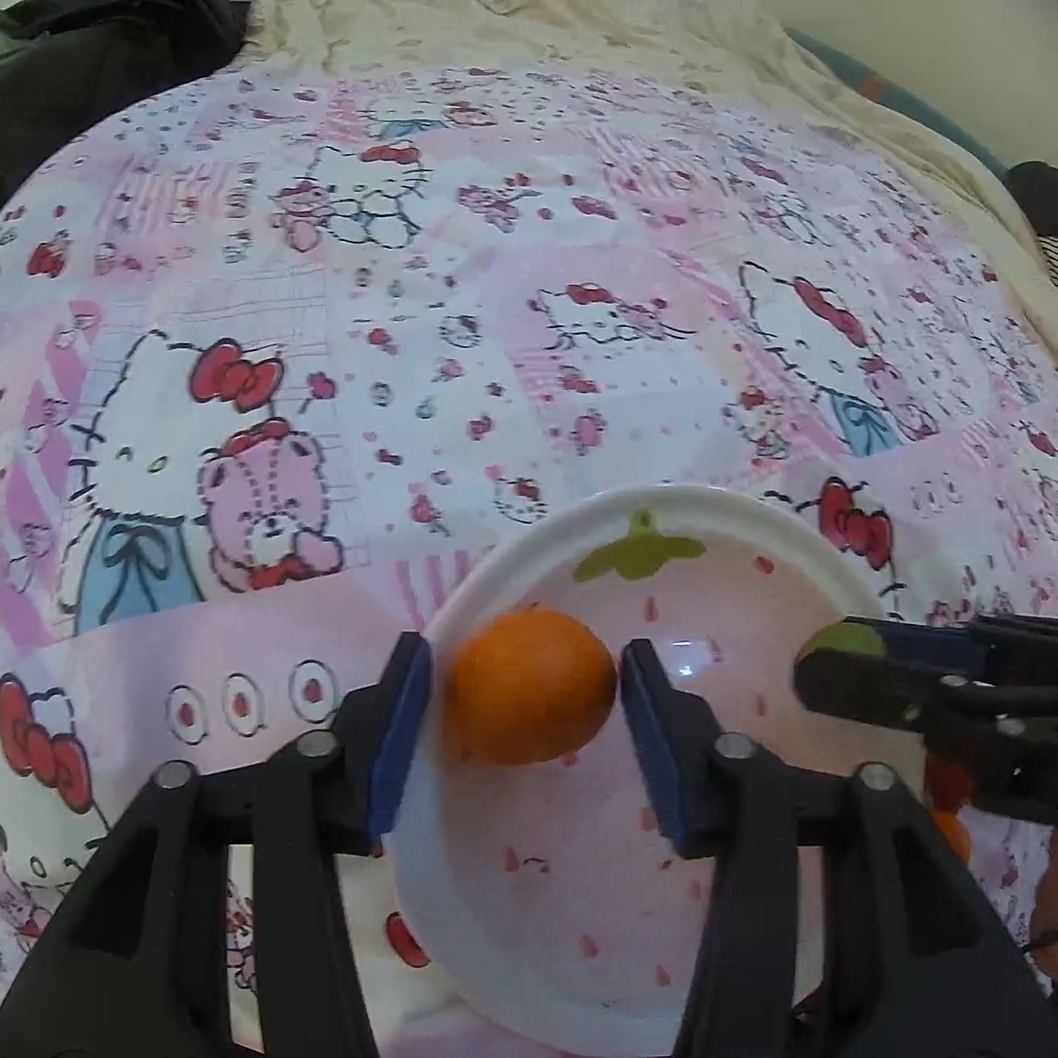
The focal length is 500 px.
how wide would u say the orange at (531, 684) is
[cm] 3.8 centimeters
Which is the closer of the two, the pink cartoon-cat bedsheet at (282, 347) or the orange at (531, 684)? The orange
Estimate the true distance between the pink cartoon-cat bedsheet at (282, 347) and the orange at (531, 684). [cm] 16.2 centimeters
